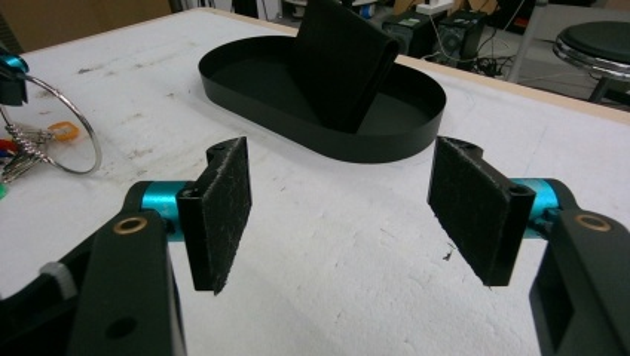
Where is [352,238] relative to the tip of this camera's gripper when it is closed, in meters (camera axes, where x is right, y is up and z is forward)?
(0.018, -0.032, 0.108)

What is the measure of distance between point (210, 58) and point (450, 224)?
0.39m

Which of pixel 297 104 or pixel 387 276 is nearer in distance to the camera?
pixel 387 276

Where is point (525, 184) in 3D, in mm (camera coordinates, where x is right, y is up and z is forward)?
(54, -2, 82)

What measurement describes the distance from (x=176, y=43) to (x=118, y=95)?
185 millimetres

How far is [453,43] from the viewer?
1.54 m

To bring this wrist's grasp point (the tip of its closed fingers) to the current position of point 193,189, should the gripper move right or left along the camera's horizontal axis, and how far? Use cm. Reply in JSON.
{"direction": "left", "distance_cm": 3.9}

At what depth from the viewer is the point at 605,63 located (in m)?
0.75

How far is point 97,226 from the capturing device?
23.5 cm

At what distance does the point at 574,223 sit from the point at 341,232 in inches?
6.42

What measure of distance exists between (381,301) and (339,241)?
0.05 metres

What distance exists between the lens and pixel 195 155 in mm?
297

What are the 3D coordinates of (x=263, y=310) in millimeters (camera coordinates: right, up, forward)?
(-29, -76, 184)

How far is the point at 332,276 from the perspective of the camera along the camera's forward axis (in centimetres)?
19.9

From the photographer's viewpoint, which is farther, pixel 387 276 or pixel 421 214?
pixel 421 214

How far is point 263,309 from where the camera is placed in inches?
7.27

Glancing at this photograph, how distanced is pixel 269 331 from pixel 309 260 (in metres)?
0.05

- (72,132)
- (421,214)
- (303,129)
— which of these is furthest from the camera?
(72,132)

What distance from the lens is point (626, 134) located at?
0.988ft

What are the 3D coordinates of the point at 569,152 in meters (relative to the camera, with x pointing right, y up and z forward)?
(0.226, 0.024, 0.283)

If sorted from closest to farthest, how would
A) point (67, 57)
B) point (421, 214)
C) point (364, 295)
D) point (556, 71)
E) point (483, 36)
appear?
point (364, 295) < point (421, 214) < point (67, 57) < point (556, 71) < point (483, 36)

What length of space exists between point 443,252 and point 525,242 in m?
0.06

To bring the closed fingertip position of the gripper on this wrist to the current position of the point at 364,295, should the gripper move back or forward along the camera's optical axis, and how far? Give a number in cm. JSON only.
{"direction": "forward", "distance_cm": 7.7}

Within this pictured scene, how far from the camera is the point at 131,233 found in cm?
6.9

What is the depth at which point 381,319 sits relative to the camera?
0.585 ft

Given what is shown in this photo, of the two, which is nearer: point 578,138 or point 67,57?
point 578,138

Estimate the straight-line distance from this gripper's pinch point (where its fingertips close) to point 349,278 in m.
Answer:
0.10
